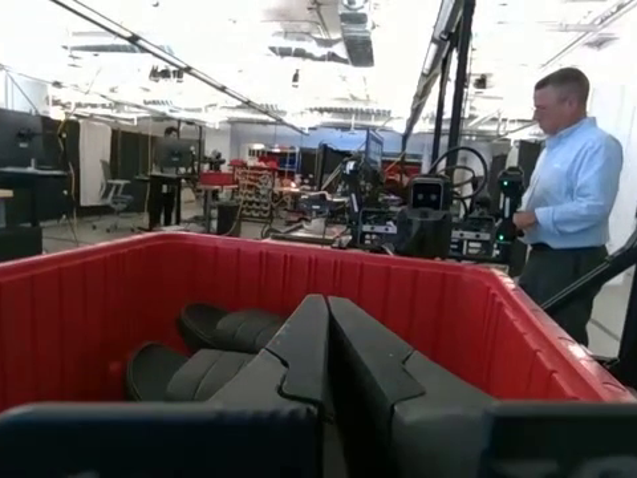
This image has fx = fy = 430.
[request] Checking: how far is pixel (356,118) from pixel (165,260)? Give it in m.
[reply] Close to 5.65 m.
[request] Checking: how far is pixel (24,124) from pixel (98,263)? Give it in m.
[reply] Close to 4.91 m.
[request] Checking: how far is pixel (231,319) from pixel (547,240)? Give it in m.
[reply] Close to 1.81 m.
[request] How far away does pixel (24,124) sit from the point where this was shot? Give it in m.
[reply] Its depth is about 4.25 m.
[request] So how much further back is pixel (31,39) than pixel (165,260), then? Give it in m.
[reply] My estimate is 4.30 m.
[request] camera to pixel (356,118) distance pls
Give it in m.
[reply] Pixel (356,118) sits about 5.91 m away.
[request] How far is pixel (547,240) from where the picture was taken? Give it in m.
[reply] 1.92 m from the camera.
[request] Camera-to-pixel (98,263) range? Give it in m.
[reply] It's roughly 0.43 m from the lens.
